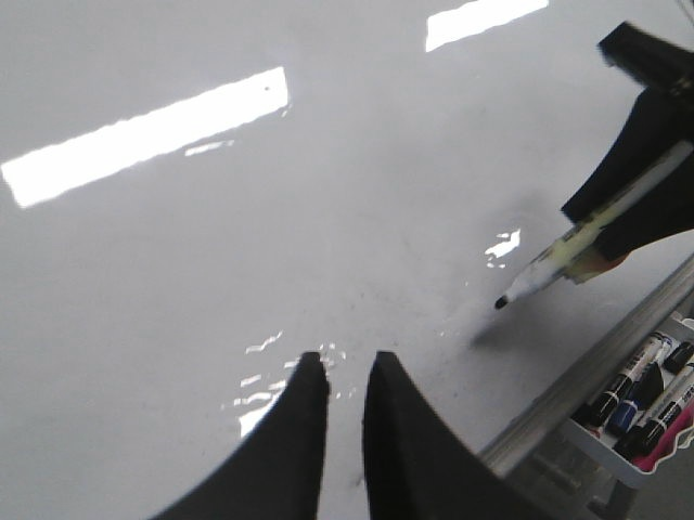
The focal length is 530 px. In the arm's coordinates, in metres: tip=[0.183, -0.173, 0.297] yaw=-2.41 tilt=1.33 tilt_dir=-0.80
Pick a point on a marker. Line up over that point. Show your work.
Marker: pixel (548, 268)
Going straight down, the gripper lands at: (345, 390)
Offset right in the image: about 0.092 m
Offset up in the image: about 0.137 m
Image right, in the arm's axes = (cos(yaw), sin(yaw)) = (cos(-2.41), sin(-2.41)) = (-0.744, -0.668)
Image up, in the arm's axes = (-sin(yaw), cos(yaw)) = (0.668, -0.744)
Move = offset right * image right + offset up * image up = 0.092 * (-0.744, -0.668) + 0.137 * (0.668, -0.744) = (0.023, -0.163) m
Target = tip + move = (0.183, -0.173) + (0.023, -0.163) = (0.206, -0.336) m
Length of the move = sqrt(0.023^2 + (-0.163)^2) = 0.165 m
Lined up already (within 0.02 m)? 0.165 >= 0.02, so no
